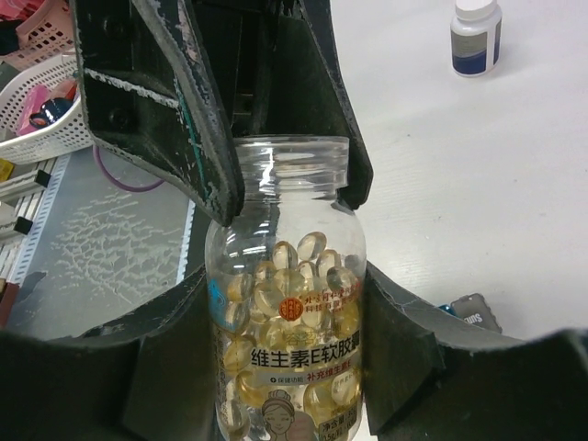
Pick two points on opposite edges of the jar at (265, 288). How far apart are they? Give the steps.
Physical size: about 4.2 cm
Endpoints: (209, 288), (361, 288)
Apparent size = 361 - 209 = 152 px
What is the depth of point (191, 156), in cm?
10.4
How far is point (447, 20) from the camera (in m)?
0.485
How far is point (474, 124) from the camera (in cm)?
40.1
